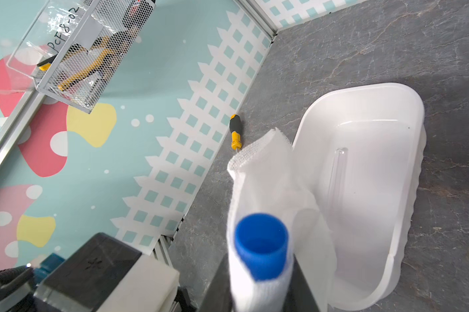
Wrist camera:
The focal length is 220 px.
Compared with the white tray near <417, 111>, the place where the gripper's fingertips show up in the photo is lower.
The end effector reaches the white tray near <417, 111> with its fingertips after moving 17.2 centimetres to the right, 0.9 centimetres up and 16.7 centimetres forward.
